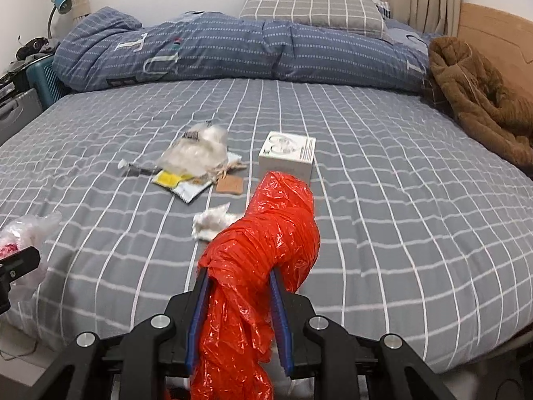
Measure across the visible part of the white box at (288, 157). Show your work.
Physical size: about 6.9 cm
Edge pixels: (259, 154), (313, 161)
Size in the image = sqrt((313 - 259)^2 + (161 - 154)^2) = 54 px
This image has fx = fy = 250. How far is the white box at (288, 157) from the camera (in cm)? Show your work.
Depth = focal length * physical size / size in the image = 250 * 6.9 / 54 = 31.9 cm
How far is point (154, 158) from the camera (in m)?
0.391
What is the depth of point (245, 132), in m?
0.446
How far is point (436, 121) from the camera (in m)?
0.566
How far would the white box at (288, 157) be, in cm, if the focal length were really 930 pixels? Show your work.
Depth = focal length * physical size / size in the image = 930 * 6.9 / 54 = 118.8 cm
